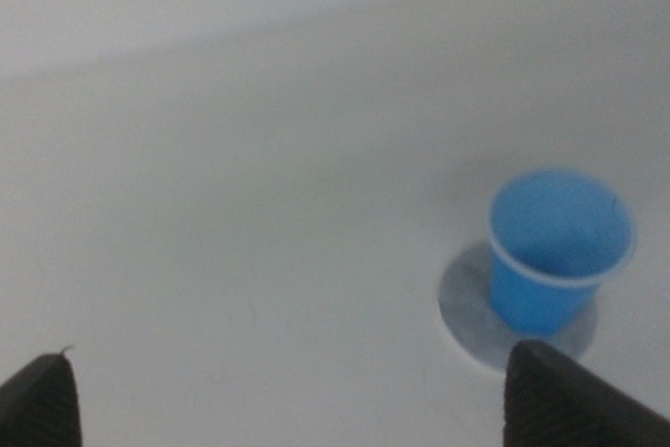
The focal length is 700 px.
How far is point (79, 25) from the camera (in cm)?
55.4
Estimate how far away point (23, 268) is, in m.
0.478
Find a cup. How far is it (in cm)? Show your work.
Position in the image: (564, 237)
Endpoints: (490, 299), (604, 186)
Span in pixels = sqrt((604 - 490)^2 + (299 - 186)^2) = 161 px
Physical span: about 8.6 cm
Depth = focal length * physical span / span in pixels = 700 * 8.6 / 161 = 37.4 cm
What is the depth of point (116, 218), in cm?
49.6
